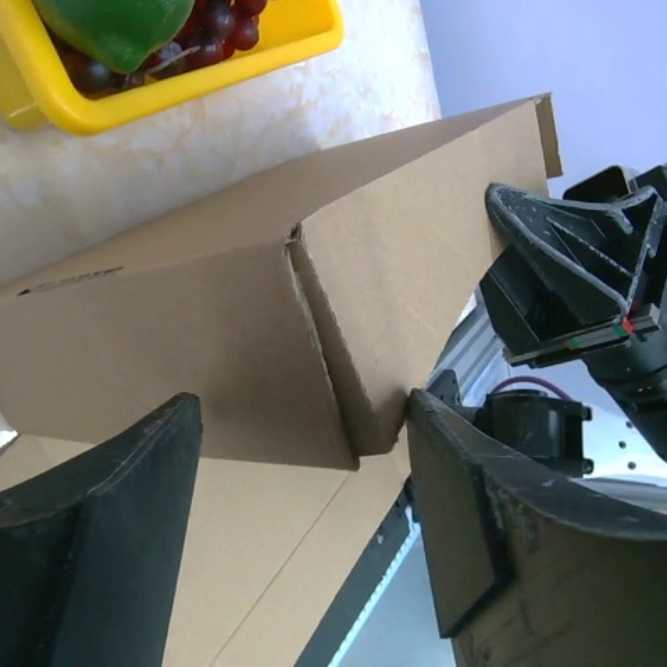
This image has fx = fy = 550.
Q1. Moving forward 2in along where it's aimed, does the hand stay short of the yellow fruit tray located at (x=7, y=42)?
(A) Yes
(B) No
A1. (A)

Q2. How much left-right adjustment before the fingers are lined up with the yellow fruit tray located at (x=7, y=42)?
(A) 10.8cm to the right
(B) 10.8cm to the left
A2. (B)

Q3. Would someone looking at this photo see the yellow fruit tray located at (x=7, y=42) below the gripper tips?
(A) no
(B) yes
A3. (A)

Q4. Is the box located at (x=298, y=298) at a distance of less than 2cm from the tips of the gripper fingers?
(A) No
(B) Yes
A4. (A)

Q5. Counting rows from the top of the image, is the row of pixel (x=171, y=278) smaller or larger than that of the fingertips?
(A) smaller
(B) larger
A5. (A)

